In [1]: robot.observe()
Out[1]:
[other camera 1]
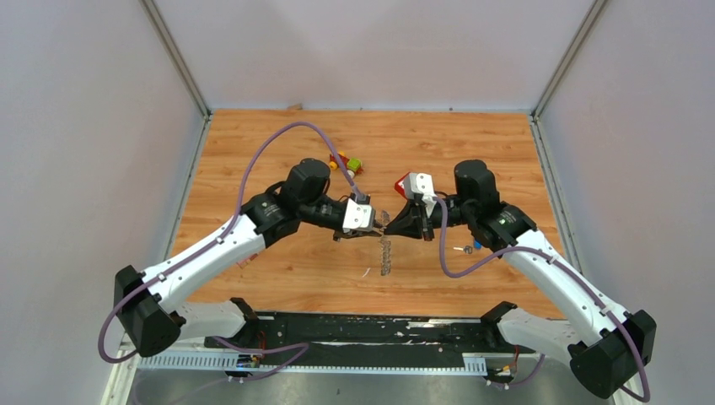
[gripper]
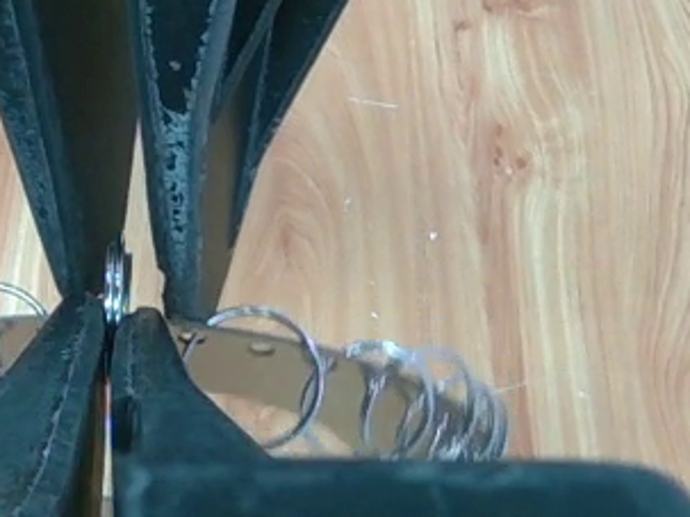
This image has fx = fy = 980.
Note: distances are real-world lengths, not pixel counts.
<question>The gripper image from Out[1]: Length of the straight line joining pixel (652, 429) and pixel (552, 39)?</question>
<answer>192 millimetres</answer>
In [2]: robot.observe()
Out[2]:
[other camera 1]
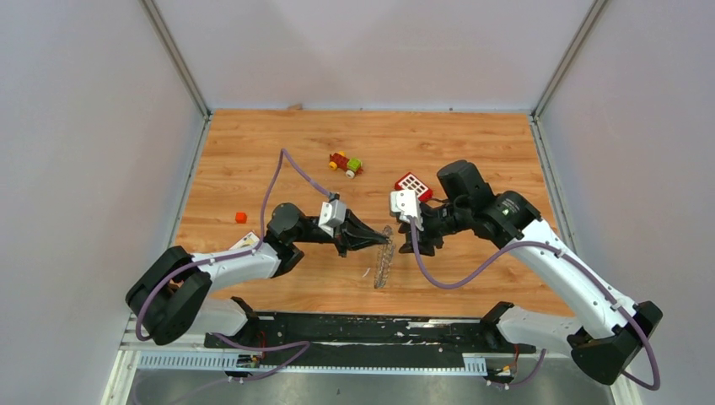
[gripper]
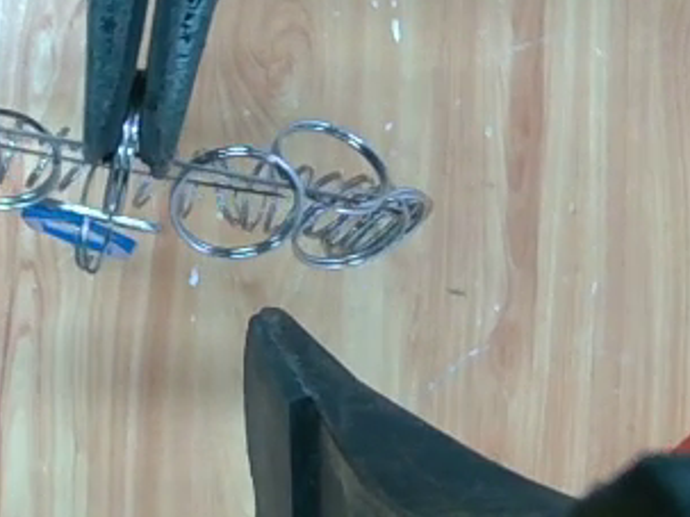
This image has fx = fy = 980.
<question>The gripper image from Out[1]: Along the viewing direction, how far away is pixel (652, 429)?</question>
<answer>433 millimetres</answer>
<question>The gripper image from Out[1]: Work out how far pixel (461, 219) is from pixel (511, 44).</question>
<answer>102 millimetres</answer>
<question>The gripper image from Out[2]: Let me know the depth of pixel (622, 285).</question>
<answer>417 millimetres</answer>
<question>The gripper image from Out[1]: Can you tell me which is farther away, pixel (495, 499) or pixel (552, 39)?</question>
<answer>Pixel (552, 39)</answer>
